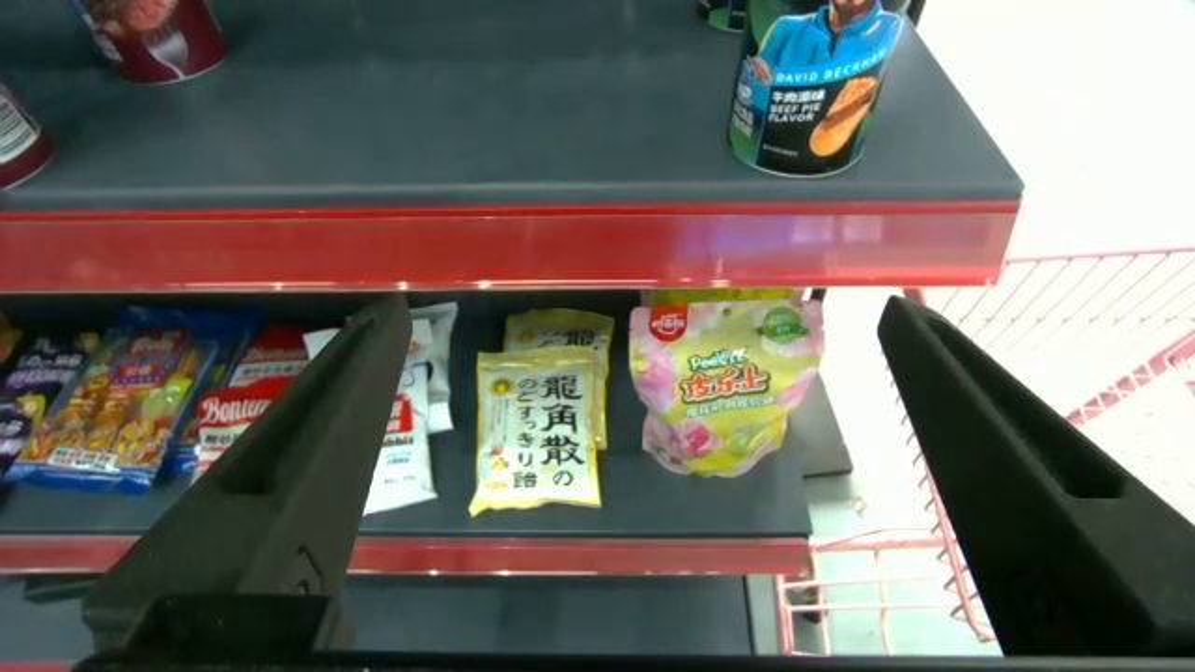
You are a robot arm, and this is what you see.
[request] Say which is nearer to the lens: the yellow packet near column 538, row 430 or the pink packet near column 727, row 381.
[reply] the pink packet
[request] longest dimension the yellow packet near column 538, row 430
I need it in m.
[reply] 0.189 m
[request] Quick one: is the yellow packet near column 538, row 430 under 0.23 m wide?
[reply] yes
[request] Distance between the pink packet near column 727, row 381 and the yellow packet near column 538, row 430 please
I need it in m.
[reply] 0.235 m
